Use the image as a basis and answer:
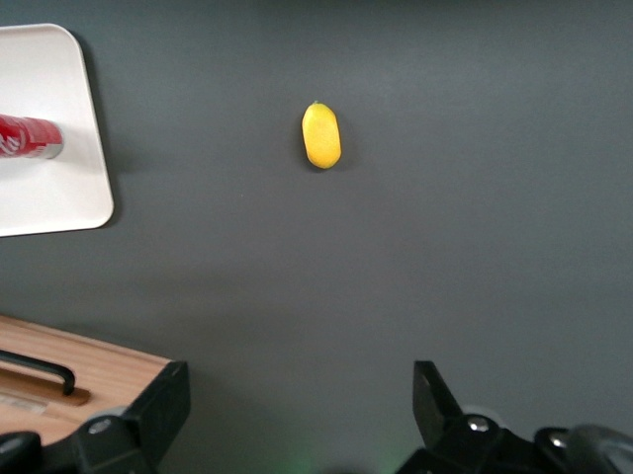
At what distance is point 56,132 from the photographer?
49.6 centimetres

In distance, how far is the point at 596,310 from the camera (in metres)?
0.590

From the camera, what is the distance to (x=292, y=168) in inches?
20.83

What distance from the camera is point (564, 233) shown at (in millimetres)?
564

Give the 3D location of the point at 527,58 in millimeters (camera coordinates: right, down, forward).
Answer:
(281, -244, 513)

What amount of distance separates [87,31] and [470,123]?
1.706ft

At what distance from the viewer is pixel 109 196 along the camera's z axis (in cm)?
52.3

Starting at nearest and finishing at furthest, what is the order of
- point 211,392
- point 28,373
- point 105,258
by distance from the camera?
point 28,373 → point 105,258 → point 211,392

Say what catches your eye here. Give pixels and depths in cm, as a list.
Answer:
- bottle [27,135]: 44.0 cm

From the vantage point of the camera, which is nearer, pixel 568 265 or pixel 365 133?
pixel 365 133

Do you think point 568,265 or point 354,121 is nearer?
point 354,121

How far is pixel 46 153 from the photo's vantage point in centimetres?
48.7

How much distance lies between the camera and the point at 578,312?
0.590 metres

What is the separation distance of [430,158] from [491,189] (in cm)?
10.0

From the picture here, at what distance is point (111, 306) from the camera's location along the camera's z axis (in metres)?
0.554

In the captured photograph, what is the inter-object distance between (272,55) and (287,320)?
0.371m

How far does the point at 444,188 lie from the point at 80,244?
523 millimetres

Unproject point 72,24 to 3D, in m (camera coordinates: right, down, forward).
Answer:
(-0.317, -0.273, 0.482)
